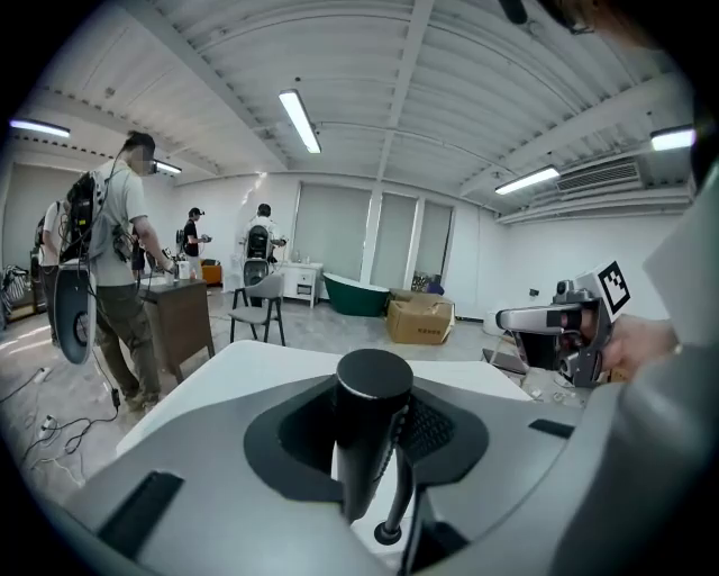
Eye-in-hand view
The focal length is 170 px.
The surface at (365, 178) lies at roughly 3.14 m from the camera.
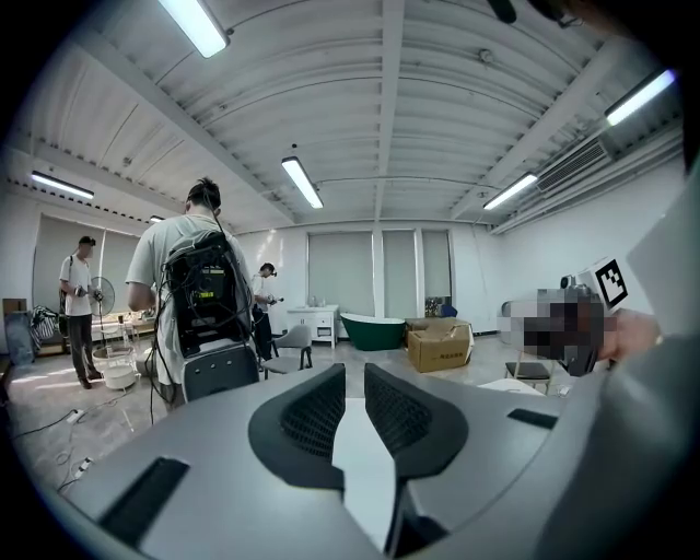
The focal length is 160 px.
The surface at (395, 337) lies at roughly 2.96 m from the camera.
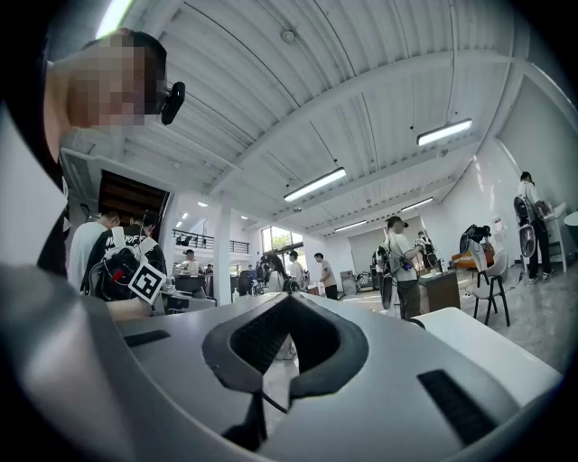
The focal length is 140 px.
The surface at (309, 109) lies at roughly 1.18 m from the camera.
